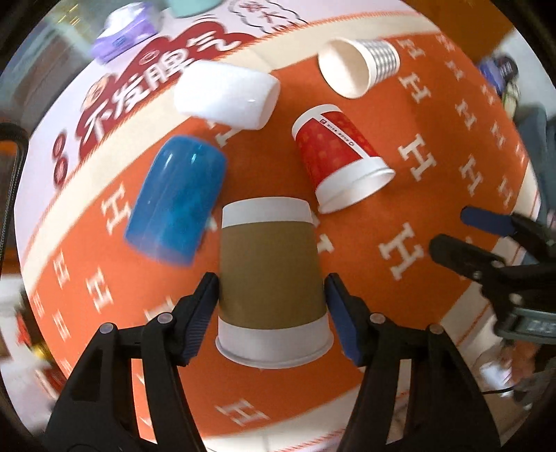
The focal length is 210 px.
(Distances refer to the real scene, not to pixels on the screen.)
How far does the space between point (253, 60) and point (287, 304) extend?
0.932ft

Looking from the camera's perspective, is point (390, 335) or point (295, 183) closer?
point (390, 335)

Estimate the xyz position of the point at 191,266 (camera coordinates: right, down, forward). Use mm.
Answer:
(-83, 49, 204)

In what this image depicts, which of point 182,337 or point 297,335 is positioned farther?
point 297,335

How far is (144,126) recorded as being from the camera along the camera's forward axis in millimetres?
222

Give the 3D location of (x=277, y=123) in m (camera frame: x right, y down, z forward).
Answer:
(0.005, -0.103, 0.215)

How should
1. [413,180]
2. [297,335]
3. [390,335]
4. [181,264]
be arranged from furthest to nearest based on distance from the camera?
[413,180]
[181,264]
[297,335]
[390,335]

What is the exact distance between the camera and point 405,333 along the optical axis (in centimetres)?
6.7

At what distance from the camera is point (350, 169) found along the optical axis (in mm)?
141

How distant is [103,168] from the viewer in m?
0.220

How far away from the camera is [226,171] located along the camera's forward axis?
0.212m

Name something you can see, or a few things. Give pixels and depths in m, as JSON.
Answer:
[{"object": "grey checked cup", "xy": [357, 65], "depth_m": 0.169}, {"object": "blue cup", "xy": [177, 205], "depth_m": 0.159}, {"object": "white cup", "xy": [226, 93], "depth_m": 0.169}, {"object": "orange cloth", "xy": [400, 146], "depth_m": 0.209}, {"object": "red paper cup", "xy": [341, 160], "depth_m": 0.145}, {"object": "brown paper cup", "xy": [270, 278], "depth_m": 0.097}]

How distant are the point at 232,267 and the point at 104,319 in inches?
10.17

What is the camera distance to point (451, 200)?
0.660ft

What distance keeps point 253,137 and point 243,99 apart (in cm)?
5.0

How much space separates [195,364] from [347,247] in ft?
0.706

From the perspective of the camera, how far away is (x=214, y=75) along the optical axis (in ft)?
0.541

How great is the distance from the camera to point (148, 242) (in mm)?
148
